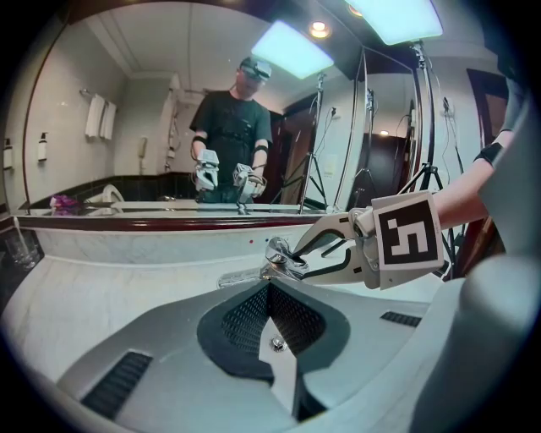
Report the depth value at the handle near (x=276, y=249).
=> 27.4 cm or so.
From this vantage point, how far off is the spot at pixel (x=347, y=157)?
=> 79.2 cm from the camera.
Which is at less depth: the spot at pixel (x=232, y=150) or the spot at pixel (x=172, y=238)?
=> The spot at pixel (x=172, y=238) is closest.
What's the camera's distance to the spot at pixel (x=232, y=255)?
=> Around 35.1 cm.
